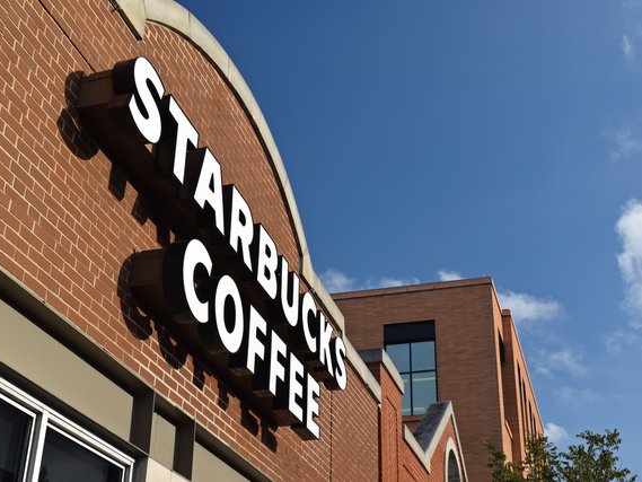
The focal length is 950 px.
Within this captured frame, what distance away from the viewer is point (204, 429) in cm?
967

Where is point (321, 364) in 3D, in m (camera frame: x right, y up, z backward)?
(0.00, -1.66, -12.74)

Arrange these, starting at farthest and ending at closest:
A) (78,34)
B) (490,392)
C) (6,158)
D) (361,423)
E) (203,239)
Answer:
(490,392) → (361,423) → (203,239) → (78,34) → (6,158)

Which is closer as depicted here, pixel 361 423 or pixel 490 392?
pixel 361 423

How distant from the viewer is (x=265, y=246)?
11166 millimetres

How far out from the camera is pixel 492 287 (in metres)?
41.8

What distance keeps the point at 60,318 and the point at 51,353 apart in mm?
293

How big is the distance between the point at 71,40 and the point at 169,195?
1.84m

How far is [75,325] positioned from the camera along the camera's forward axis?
7.58m

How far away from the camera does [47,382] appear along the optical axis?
729 centimetres

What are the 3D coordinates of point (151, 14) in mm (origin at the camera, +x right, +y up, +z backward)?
(-1735, 2325, -9720)

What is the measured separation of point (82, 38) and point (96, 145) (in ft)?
3.11

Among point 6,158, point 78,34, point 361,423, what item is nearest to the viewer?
point 6,158

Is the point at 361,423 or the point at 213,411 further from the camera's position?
the point at 361,423

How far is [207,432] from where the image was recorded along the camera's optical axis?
9.76 m

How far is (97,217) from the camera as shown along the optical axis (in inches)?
326

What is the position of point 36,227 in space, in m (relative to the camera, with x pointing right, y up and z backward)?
(-2.20, 0.10, -7.35)

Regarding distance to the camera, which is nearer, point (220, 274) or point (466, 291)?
point (220, 274)

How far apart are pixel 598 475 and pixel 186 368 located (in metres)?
16.8

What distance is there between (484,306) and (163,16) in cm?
3260

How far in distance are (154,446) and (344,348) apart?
19.6 feet

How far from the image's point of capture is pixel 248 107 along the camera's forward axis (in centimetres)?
1226

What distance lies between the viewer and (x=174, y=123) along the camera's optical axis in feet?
29.8
